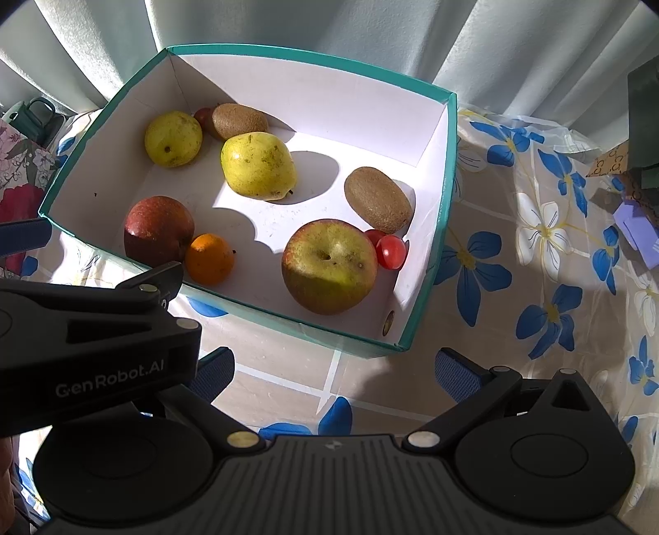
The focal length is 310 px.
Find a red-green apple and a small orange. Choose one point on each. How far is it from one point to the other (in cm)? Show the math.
Red-green apple: pixel (328, 259), depth ≈ 21.4 cm
Small orange: pixel (209, 257), depth ≈ 22.7 cm
Difference across the image ≈ 9.4 cm
Depth difference = 22.7 - 21.4 = 1.3 cm
Distance = √(difference across the image² + depth difference²) = √(9.4² + 1.3²) = 9.5 cm
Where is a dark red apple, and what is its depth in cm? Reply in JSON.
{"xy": [159, 229], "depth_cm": 20.8}
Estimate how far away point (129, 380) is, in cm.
6.2
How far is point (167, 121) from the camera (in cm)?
24.2
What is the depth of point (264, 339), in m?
0.247
